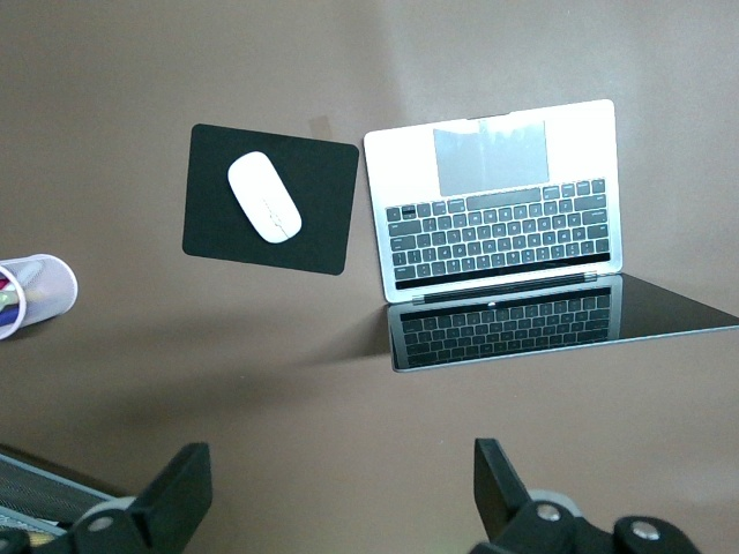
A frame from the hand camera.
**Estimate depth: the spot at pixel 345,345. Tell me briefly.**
It's roughly 22.9 inches from the lens.

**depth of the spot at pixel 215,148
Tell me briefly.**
Close to 21.5 inches.

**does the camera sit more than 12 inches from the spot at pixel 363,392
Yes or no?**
yes

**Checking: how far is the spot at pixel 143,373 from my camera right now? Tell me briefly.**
Around 23.2 inches.

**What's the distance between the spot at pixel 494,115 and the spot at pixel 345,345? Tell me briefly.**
roughly 13.4 inches

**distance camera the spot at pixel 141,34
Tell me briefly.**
Depth: 20.7 inches.

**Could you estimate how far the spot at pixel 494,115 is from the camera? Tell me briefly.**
About 21.2 inches.

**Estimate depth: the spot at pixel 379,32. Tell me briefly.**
20.7 inches, roughly.

